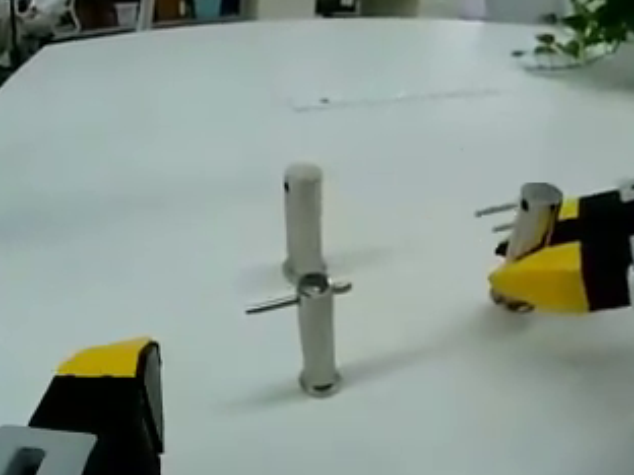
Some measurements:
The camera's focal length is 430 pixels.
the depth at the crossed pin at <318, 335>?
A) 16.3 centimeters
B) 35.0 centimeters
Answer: A)
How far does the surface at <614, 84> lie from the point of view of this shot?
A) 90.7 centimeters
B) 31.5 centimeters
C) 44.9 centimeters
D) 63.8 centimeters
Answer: D)
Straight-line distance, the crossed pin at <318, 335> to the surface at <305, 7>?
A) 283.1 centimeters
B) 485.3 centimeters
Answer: A)
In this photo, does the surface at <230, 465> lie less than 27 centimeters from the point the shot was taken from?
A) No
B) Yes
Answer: B)
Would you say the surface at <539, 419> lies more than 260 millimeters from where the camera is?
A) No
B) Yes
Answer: A)
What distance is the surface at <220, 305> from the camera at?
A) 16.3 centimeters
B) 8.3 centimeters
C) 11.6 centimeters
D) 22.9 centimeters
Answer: D)
